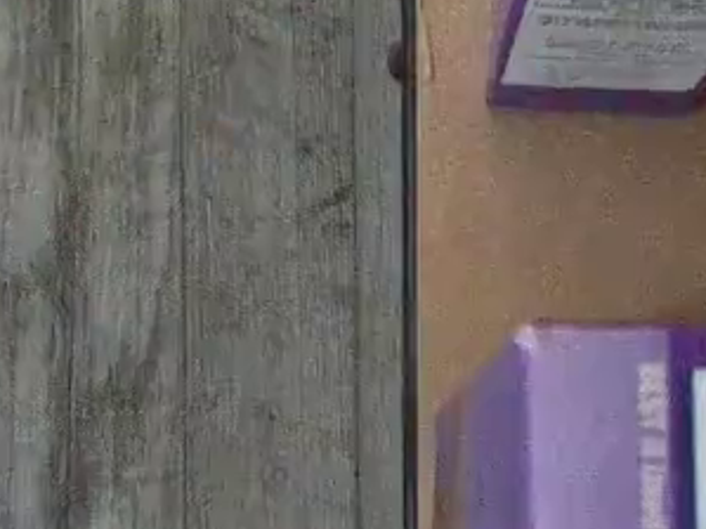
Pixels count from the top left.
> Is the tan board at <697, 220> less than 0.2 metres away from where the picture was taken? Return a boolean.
False
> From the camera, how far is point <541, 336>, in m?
0.124
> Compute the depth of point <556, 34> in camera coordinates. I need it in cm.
27.4
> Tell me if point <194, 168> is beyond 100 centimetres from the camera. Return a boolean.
False
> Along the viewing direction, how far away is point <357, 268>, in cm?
39.7
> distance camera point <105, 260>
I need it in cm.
39.8
